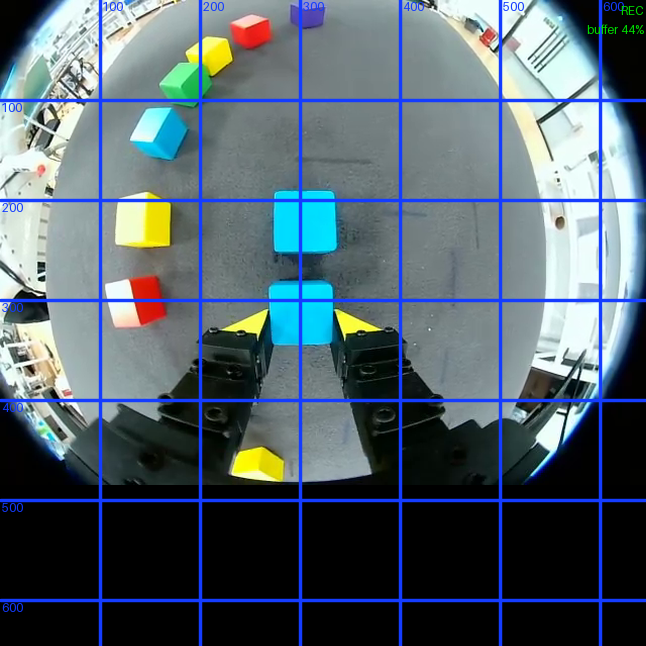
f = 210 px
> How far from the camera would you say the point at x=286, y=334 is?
3.5 inches from the camera.
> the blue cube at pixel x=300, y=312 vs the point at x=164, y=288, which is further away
Looks like the point at x=164, y=288.
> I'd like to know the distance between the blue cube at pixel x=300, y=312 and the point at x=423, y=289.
Roughly 3.5 inches.
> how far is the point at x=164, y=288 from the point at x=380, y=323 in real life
Estimated: 5.8 inches.
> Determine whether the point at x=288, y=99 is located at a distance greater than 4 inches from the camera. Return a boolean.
True
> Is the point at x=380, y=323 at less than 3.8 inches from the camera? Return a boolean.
False
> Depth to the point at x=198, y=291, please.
I'd estimate 4.8 inches.
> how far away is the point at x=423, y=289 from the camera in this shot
Maybe 5.0 inches.
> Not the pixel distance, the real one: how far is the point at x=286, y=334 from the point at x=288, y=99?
Around 6.3 inches, point to point.
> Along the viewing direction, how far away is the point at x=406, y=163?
Looks like 5.4 inches.
